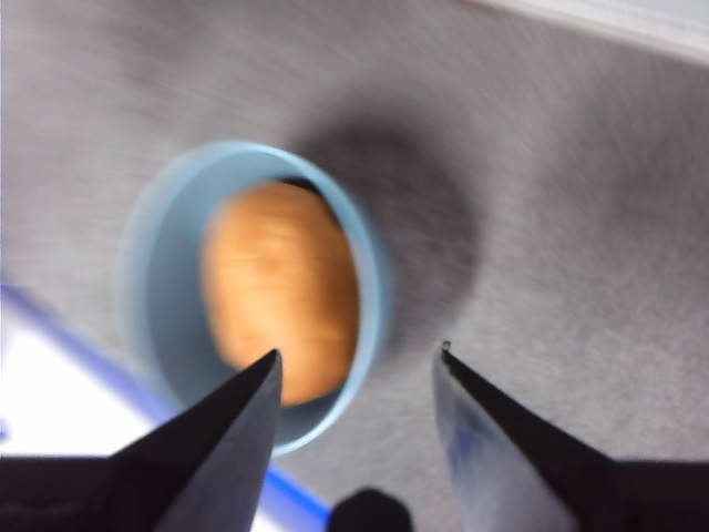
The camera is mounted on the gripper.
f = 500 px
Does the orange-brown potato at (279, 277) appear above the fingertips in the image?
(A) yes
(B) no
A
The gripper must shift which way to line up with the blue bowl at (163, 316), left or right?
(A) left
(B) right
A
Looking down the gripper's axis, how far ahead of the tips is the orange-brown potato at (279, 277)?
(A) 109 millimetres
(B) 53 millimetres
B
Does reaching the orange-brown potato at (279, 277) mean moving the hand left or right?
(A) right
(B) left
B
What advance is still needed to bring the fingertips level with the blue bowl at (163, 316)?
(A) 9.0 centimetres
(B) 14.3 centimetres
A
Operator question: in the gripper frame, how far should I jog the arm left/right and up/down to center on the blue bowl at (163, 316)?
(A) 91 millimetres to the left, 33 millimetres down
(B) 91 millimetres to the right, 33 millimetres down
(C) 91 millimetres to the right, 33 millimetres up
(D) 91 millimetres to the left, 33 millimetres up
A
